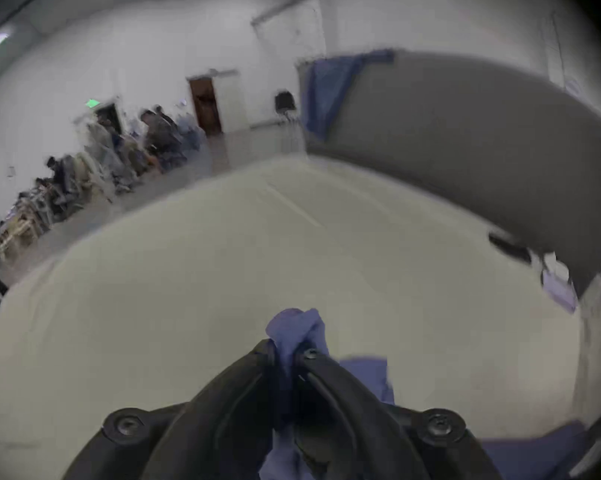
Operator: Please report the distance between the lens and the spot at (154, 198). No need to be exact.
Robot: Its depth is about 90in.
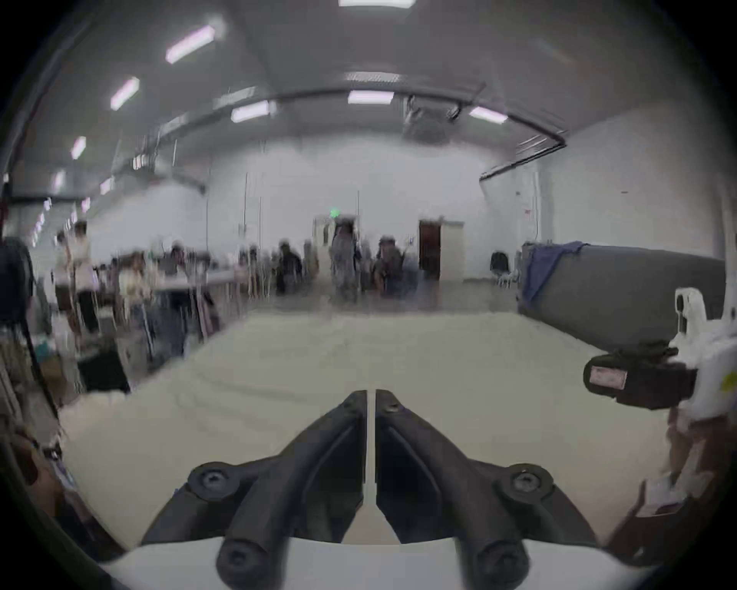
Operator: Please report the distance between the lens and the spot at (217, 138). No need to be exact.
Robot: Its depth is about 199in.
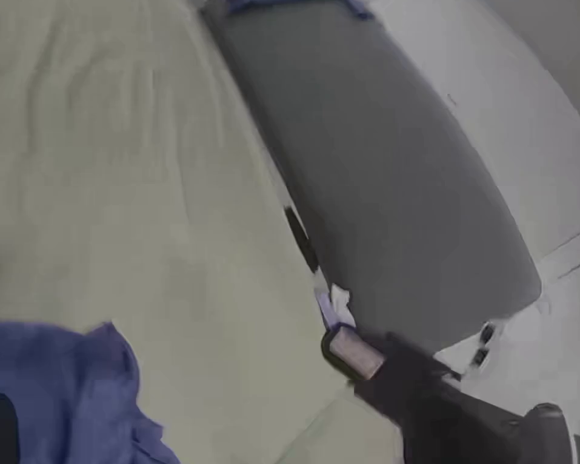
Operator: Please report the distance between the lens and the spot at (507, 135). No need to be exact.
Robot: Its depth is about 201in.
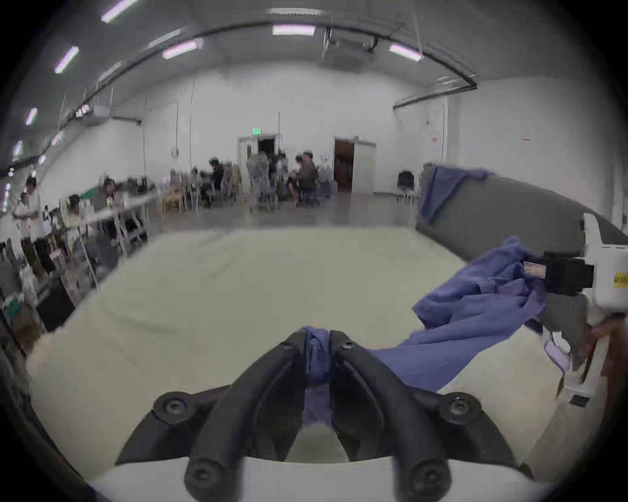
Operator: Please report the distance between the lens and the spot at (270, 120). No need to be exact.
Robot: Its depth is about 213in.
